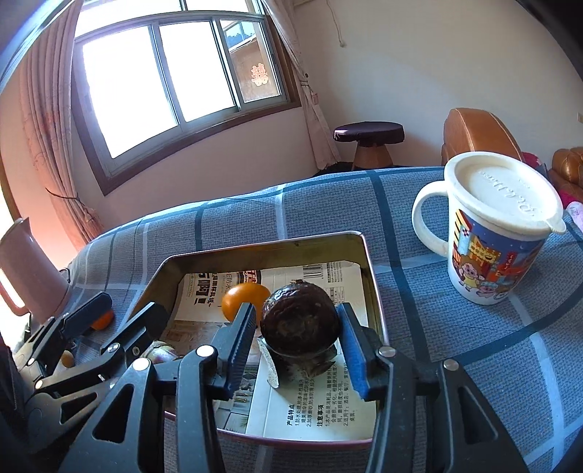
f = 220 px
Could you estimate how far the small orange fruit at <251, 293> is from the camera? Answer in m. Depth: 0.17 m.
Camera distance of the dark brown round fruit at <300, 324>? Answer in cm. 10 cm.
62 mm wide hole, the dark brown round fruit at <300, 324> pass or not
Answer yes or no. Yes.
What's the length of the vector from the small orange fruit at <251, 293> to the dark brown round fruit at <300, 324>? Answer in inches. The distance is about 3 in.
